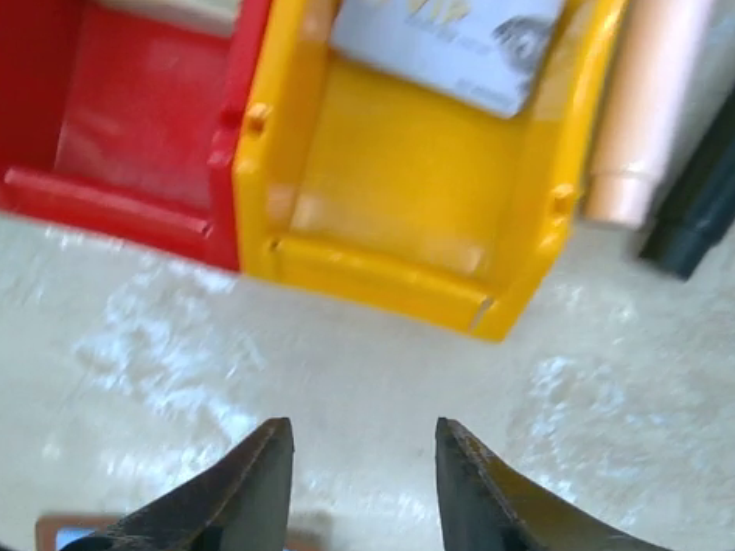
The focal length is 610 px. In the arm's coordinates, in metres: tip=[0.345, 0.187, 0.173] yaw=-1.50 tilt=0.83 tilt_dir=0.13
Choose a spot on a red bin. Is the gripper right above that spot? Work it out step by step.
Red bin: pixel (87, 117)
Spot straight below the gripper: (386, 380)
Offset right in the picture ≈ -0.145 m
Offset up in the picture ≈ 0.129 m
Picture right, in the arm's axes = (cos(yaw), sin(yaw)) = (cos(-1.50), sin(-1.50)) = (0.071, -0.997)
Picture up, in the arm's axes = (-sin(yaw), cos(yaw)) = (0.997, 0.071)
Move = offset right × picture right + offset up × picture up = -0.145 × (0.071, -0.997) + 0.129 × (0.997, 0.071) = (0.118, 0.154) m
New position = tip + move = (0.345, 0.187) + (0.118, 0.154) = (0.463, 0.341) m
Length of the move = √(0.118² + 0.154²) = 0.194 m
Lined up (within 0.02 m)? 0.194 ≥ 0.02, so no
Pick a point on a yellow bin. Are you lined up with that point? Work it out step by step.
Yellow bin: pixel (392, 196)
Spot straight below the gripper: (386, 380)
Offset right in the picture ≈ 0.002 m
Offset up in the picture ≈ 0.090 m
Picture right, in the arm's axes = (cos(yaw), sin(yaw)) = (cos(-1.50), sin(-1.50)) = (0.071, -0.997)
Picture up, in the arm's axes = (-sin(yaw), cos(yaw)) = (0.997, 0.071)
Move = offset right × picture right + offset up × picture up = 0.002 × (0.071, -0.997) + 0.090 × (0.997, 0.071) = (0.090, 0.004) m
New position = tip + move = (0.345, 0.187) + (0.090, 0.004) = (0.435, 0.191) m
Length of the move = √(0.090² + 0.004²) = 0.090 m
Lined up (within 0.02 m)? 0.090 ≥ 0.02, so no
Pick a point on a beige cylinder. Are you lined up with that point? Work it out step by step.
Beige cylinder: pixel (668, 20)
Spot straight below the gripper: (386, 380)
Offset right in the picture ≈ 0.119 m
Offset up in the picture ≈ 0.156 m
Picture right, in the arm's axes = (cos(yaw), sin(yaw)) = (cos(-1.50), sin(-1.50)) = (0.071, -0.997)
Picture up, in the arm's axes = (-sin(yaw), cos(yaw)) = (0.997, 0.071)
Move = offset right × picture right + offset up × picture up = 0.119 × (0.071, -0.997) + 0.156 × (0.997, 0.071) = (0.164, -0.108) m
New position = tip + move = (0.345, 0.187) + (0.164, -0.108) = (0.509, 0.079) m
Length of the move = √(0.164² + (-0.108)²) = 0.196 m
Lined up (within 0.02 m)? 0.196 ≥ 0.02, so no
